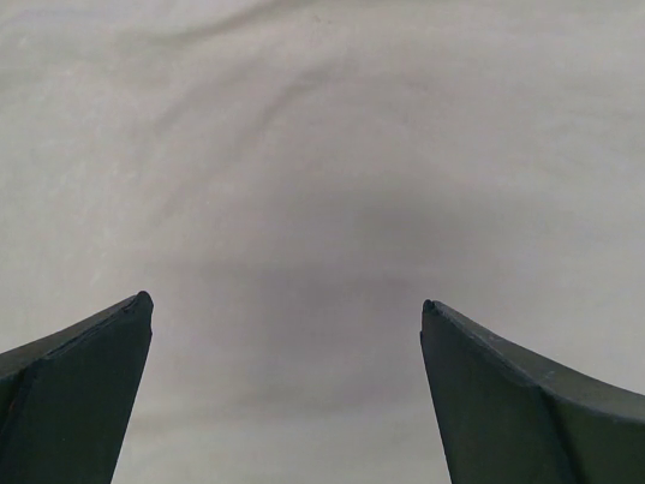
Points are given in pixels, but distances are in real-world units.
straight-line distance the spot at x=248, y=332 to the spot at x=333, y=320	4.8 cm
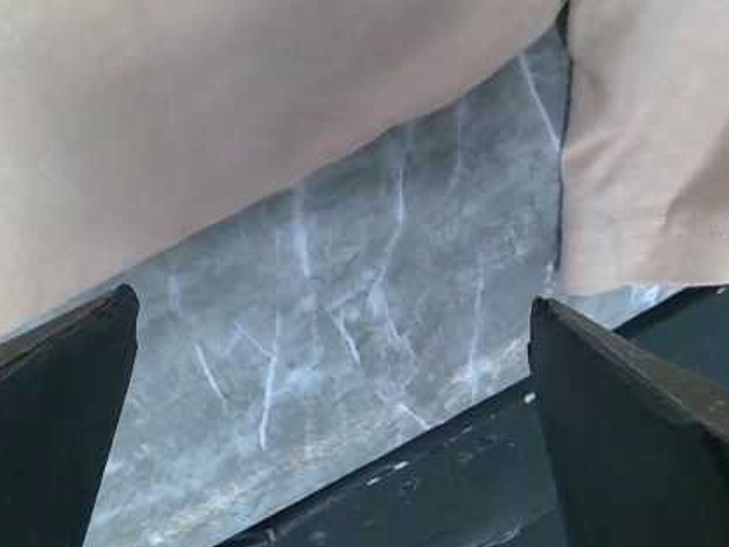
straight-line distance the spot at x=58, y=285 to the spot at x=222, y=187	4.9 cm
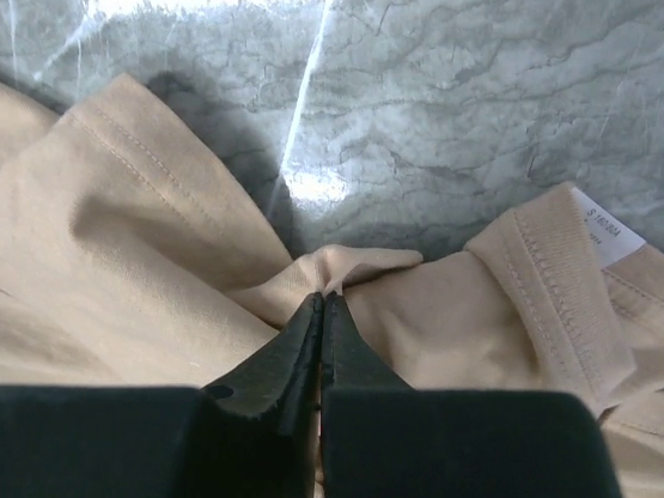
straight-line distance the spot at x=317, y=8 to the spot at x=284, y=186	5.9 cm
